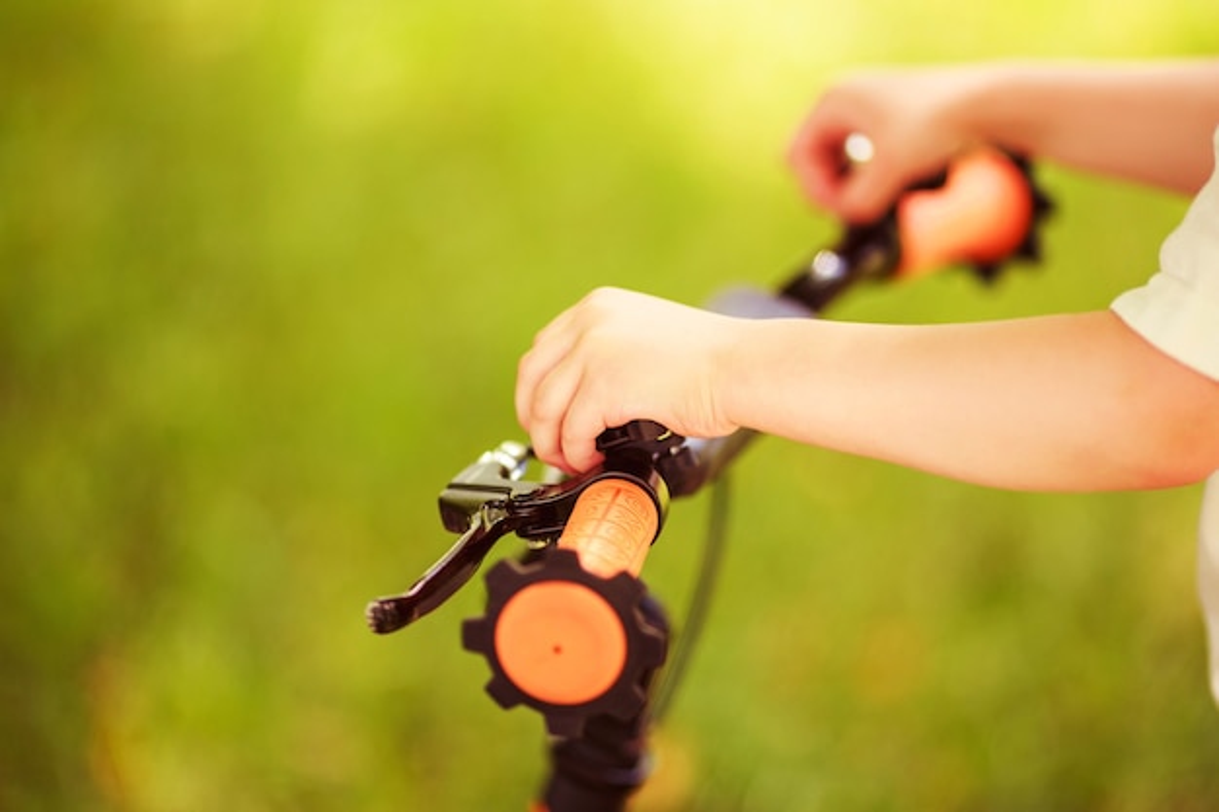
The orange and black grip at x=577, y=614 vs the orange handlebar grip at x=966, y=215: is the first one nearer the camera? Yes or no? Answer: yes
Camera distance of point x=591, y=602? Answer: about 55.1 centimetres
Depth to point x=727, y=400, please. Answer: about 60.6 centimetres
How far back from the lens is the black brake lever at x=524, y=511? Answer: about 59.9 centimetres
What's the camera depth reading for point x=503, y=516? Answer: about 59.7 centimetres
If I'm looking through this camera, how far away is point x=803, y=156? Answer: about 84.8 centimetres
